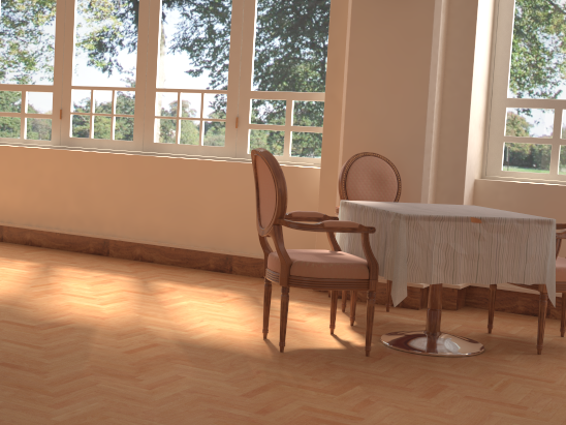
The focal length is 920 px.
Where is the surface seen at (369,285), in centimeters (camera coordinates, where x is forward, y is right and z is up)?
(420, 39, -34)

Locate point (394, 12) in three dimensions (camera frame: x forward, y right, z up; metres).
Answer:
(5.53, 0.67, 1.20)

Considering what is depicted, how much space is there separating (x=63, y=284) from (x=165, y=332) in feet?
4.70

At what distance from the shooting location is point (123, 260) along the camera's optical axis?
694 centimetres

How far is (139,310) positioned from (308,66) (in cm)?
229

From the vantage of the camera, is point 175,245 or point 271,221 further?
point 175,245

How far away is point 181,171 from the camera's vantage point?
264 inches

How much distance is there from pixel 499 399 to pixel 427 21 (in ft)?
8.52

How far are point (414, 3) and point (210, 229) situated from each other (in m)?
2.22

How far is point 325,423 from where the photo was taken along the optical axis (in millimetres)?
3185

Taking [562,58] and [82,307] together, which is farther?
[562,58]

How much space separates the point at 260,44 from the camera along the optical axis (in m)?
6.55

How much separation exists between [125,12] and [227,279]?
2324 mm

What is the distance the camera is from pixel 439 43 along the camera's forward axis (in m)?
5.44

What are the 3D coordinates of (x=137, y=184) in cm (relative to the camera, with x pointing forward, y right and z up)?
(691, -110, 21)

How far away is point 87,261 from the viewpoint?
6.77m

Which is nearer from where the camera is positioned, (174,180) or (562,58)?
(562,58)

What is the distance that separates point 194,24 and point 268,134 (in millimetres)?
1038

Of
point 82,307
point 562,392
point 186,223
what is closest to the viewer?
point 562,392

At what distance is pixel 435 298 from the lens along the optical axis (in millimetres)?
4528

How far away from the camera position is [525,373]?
4090 millimetres

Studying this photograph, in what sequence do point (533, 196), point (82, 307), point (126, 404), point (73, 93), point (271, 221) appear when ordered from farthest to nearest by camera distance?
1. point (73, 93)
2. point (533, 196)
3. point (82, 307)
4. point (271, 221)
5. point (126, 404)

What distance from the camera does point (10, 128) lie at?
770 cm
